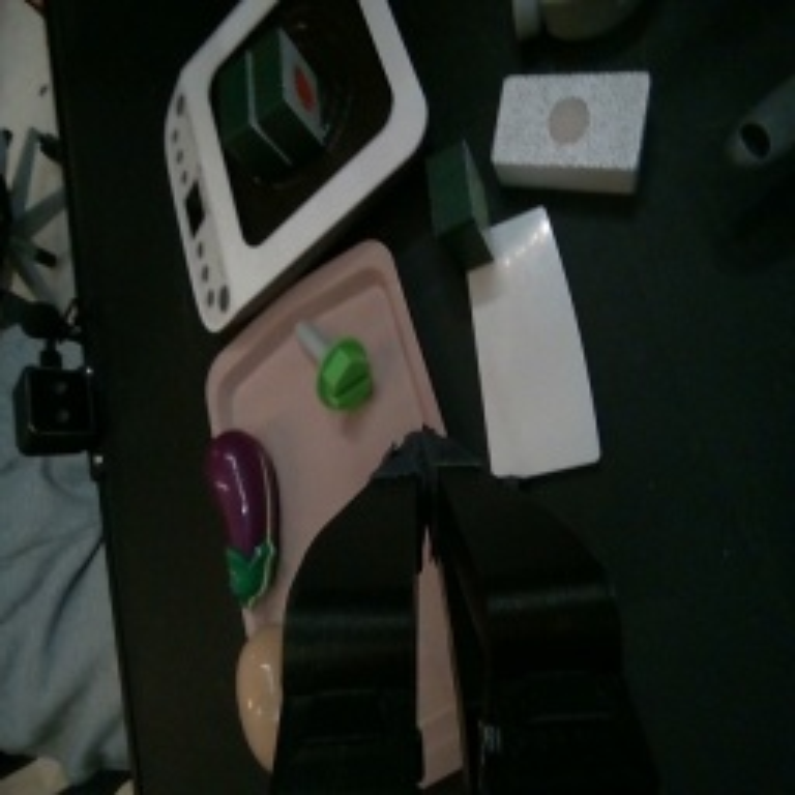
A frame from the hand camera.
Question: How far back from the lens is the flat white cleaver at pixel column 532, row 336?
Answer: The depth is 25.5 centimetres.

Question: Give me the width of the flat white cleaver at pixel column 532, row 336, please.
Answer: 5.2 centimetres, roughly.

